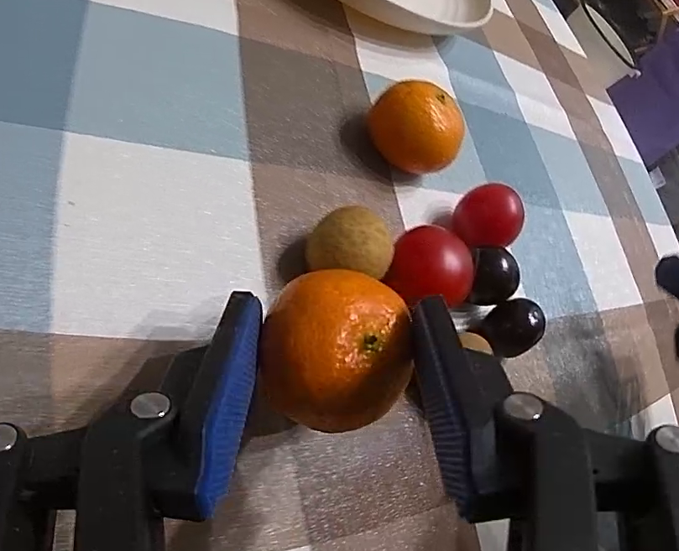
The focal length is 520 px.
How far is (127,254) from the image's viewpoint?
155 mm

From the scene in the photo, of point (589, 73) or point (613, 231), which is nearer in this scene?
point (613, 231)

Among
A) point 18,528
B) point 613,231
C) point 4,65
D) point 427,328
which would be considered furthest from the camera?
point 613,231

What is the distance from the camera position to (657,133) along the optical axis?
4.644 ft

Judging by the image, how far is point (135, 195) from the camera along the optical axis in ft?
0.54

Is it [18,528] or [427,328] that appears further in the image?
[427,328]

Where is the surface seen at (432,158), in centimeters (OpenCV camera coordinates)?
(4.2, -5.2, 22.5)

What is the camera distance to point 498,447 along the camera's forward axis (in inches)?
2.99

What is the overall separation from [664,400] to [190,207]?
0.33m

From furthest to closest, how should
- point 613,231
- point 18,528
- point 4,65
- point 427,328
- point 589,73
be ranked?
1. point 589,73
2. point 613,231
3. point 4,65
4. point 427,328
5. point 18,528

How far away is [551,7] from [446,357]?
0.58 metres

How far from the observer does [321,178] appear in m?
0.21

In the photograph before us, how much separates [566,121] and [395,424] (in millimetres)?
316

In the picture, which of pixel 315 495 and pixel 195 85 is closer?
pixel 315 495

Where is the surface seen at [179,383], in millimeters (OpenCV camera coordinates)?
(-29, 20, 89)

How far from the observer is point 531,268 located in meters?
0.27

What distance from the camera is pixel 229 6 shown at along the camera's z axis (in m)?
0.22

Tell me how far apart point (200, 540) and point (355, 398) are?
0.230 feet

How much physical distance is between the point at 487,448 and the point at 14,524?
0.07m

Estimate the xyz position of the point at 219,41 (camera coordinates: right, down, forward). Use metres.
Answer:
(-0.055, -0.104, 0.211)

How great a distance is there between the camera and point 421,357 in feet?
0.36

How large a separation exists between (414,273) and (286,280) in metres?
0.05

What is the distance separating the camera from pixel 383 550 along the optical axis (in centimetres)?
16.2
